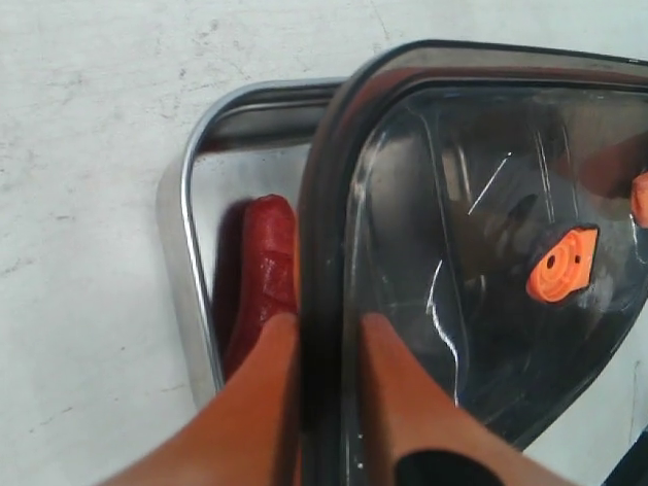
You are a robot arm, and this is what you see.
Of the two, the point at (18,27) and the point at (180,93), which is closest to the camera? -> the point at (18,27)
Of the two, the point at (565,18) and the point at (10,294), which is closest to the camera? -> the point at (10,294)
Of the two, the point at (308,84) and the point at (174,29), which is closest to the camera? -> the point at (308,84)
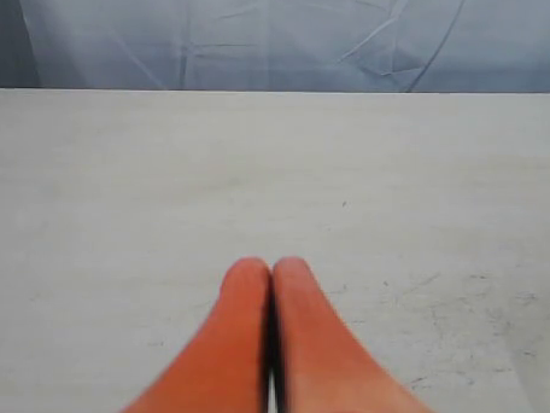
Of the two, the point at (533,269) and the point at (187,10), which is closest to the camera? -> the point at (533,269)
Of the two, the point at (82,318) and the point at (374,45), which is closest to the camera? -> the point at (82,318)
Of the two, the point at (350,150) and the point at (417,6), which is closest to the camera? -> the point at (350,150)
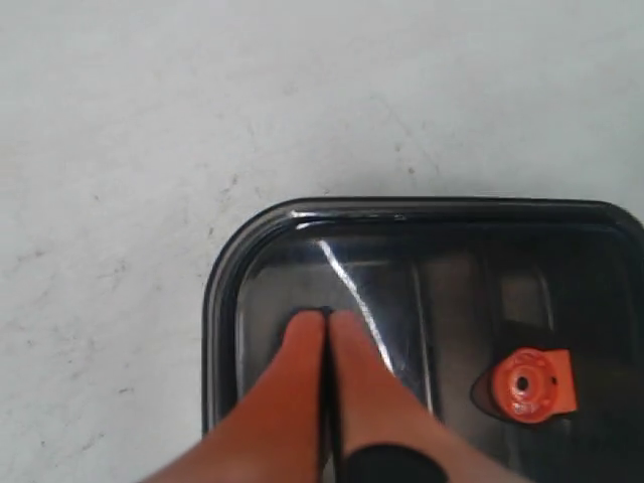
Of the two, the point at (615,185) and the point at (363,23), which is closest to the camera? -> the point at (363,23)
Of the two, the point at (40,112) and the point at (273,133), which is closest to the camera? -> the point at (40,112)
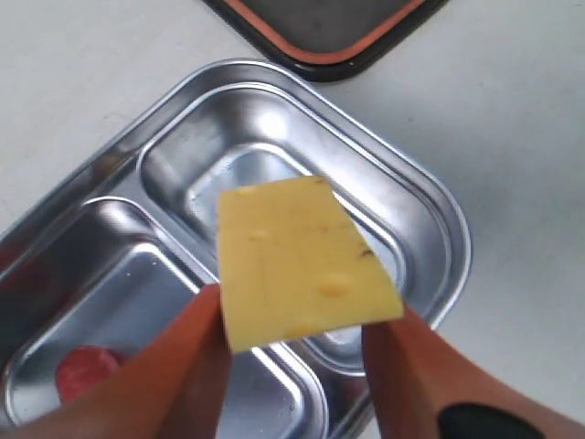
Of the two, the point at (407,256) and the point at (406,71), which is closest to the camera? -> the point at (407,256)
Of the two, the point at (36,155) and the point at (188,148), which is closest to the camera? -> the point at (188,148)
